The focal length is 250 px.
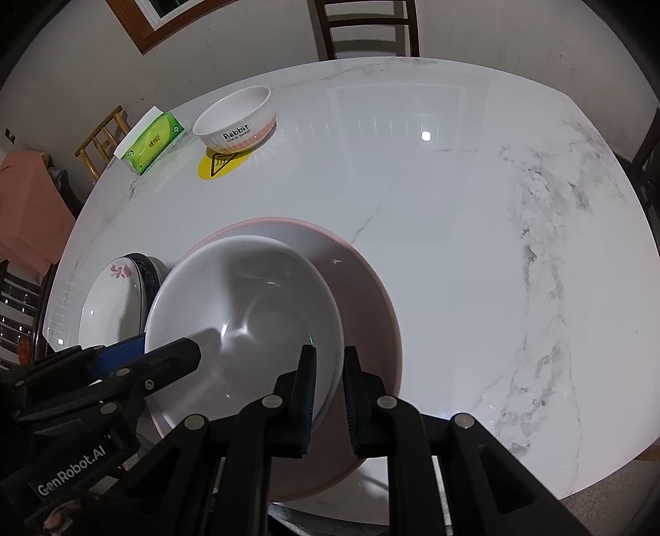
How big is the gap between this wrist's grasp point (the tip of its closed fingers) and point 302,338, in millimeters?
30

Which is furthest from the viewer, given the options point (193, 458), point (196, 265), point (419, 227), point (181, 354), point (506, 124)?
point (506, 124)

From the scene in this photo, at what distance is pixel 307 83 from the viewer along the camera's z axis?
0.350m

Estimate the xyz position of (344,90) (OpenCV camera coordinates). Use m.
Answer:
(0.030, -0.311, 0.315)

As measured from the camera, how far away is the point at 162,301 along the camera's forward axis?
12.7 centimetres

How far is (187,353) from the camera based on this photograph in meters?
0.113

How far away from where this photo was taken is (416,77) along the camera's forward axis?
30.3cm

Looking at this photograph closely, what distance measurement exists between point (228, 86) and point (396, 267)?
61.0 centimetres

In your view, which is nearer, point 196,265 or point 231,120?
point 196,265

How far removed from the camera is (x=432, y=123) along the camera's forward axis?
0.819ft

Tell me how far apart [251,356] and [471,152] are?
0.975 ft

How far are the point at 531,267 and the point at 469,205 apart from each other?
0.269ft

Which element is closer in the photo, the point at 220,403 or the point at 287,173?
the point at 220,403

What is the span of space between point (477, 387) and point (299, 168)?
0.271m

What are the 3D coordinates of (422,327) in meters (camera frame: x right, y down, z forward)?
(0.071, 0.031, 0.176)

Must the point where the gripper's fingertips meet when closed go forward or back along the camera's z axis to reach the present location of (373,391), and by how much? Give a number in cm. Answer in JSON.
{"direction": "back", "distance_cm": 4.3}

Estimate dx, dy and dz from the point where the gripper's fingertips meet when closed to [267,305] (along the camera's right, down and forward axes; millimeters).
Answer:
(-39, -24, 30)

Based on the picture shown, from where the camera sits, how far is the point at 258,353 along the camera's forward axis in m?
0.162

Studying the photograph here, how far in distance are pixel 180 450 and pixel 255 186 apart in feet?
0.885

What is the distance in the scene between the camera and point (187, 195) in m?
0.296

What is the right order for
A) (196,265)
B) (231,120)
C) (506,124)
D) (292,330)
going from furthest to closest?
(231,120) > (506,124) > (292,330) > (196,265)

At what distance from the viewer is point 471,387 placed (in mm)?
151

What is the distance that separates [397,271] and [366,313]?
0.089 m

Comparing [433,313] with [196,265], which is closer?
[196,265]

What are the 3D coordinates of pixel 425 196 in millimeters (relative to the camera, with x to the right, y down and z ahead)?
(93, -83, 214)

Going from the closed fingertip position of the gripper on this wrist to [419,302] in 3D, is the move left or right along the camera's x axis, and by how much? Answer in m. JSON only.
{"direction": "right", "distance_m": 0.070}

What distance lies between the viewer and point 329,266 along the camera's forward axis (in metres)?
0.129
